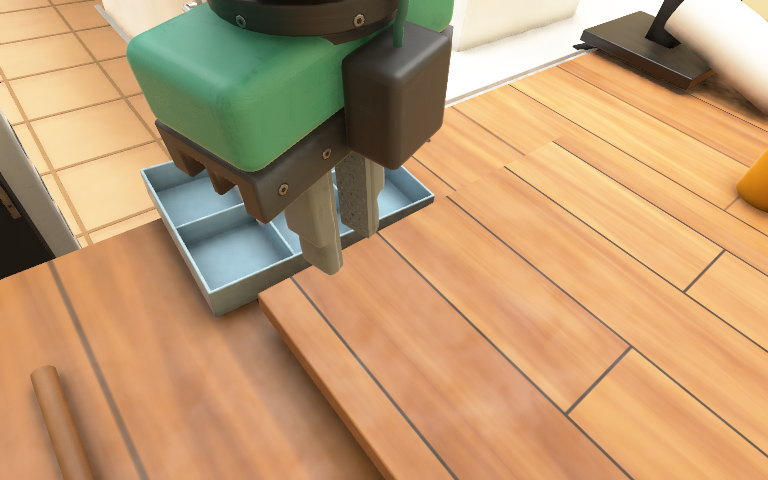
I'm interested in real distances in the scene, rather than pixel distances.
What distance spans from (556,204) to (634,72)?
0.501 metres

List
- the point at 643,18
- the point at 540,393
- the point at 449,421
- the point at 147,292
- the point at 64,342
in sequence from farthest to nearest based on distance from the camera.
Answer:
the point at 643,18 → the point at 147,292 → the point at 64,342 → the point at 540,393 → the point at 449,421

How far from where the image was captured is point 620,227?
45.3 cm

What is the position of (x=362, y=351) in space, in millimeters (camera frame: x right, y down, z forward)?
(-16, 81, 332)

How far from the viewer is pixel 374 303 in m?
0.362

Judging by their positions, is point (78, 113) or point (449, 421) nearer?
point (449, 421)

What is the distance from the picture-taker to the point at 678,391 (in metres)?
0.336

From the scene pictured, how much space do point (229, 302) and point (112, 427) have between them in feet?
0.390

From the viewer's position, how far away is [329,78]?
13.5 cm

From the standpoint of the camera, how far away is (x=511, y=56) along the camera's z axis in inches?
35.14

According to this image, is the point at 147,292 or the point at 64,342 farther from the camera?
the point at 147,292

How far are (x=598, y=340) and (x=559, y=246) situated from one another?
9.9cm

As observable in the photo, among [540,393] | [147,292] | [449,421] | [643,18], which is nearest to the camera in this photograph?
[449,421]

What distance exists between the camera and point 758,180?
1.821 feet

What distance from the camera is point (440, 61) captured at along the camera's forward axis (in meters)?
0.141

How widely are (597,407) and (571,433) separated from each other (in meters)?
0.031

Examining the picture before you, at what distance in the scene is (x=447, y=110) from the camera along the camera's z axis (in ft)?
2.154

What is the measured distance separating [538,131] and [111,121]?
2029mm

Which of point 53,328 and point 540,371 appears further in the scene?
point 53,328

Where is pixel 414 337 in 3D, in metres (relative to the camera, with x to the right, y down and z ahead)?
(0.023, 0.074, 0.345)

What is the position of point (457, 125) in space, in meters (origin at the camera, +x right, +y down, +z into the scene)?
(0.102, -0.159, 0.632)

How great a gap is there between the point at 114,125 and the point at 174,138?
223.2cm

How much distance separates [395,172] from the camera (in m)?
0.515
